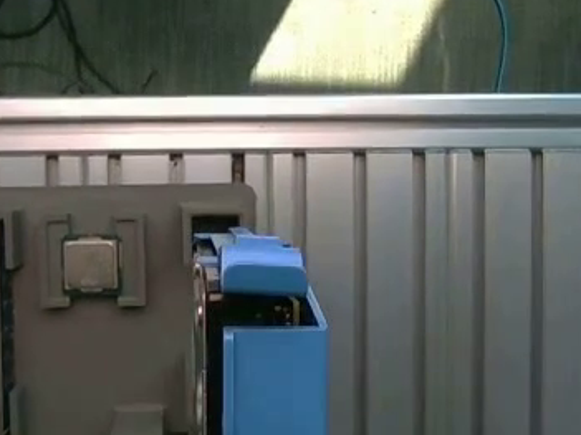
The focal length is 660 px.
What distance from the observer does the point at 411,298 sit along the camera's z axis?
44.7cm

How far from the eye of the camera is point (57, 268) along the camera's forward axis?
39.3 cm

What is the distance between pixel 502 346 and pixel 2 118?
363 millimetres

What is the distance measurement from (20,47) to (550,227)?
3.470ft

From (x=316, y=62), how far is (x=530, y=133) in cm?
87.3

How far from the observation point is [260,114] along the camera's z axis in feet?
1.400

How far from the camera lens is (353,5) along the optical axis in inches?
50.80

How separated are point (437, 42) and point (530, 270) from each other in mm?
949

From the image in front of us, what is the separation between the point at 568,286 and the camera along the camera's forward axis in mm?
463

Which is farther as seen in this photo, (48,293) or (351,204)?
(351,204)

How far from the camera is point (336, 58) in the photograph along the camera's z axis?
4.231 feet

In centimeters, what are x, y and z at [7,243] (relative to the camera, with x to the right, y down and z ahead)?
(-16.9, 1.6, 37.5)

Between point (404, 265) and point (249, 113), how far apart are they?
0.144m

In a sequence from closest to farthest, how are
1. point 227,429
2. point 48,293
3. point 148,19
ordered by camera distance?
point 227,429
point 48,293
point 148,19

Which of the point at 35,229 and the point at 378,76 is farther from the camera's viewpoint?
the point at 378,76

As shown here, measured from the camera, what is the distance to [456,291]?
45.2 centimetres

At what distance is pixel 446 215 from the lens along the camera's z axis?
44.9cm

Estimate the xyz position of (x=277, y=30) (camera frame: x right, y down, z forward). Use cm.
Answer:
(-2.8, -36.2, 126.8)

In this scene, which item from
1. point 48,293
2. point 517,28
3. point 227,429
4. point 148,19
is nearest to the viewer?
point 227,429

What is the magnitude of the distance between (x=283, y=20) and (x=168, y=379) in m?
0.984

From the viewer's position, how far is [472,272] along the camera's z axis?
45.3 cm

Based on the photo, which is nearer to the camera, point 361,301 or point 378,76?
point 361,301

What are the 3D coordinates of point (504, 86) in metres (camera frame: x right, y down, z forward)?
(0.418, -0.259, 1.343)
